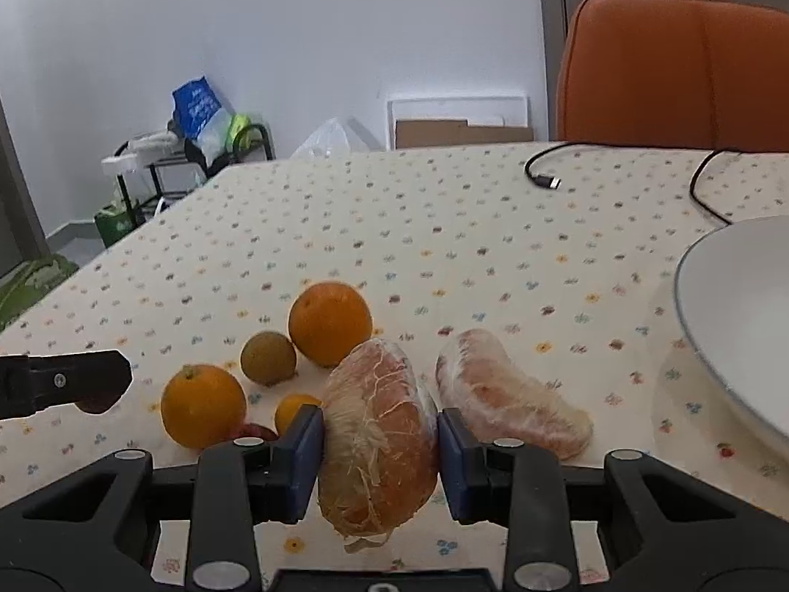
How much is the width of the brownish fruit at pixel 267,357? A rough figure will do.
Somewhere near 3 cm.
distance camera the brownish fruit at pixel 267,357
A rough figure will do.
It's roughly 25 cm from the lens.
